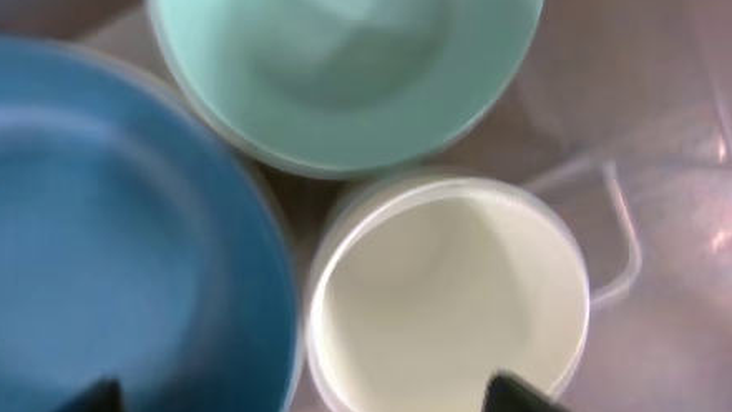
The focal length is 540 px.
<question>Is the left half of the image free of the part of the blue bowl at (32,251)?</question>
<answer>no</answer>
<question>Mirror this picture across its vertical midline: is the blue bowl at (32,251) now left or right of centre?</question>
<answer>right</answer>
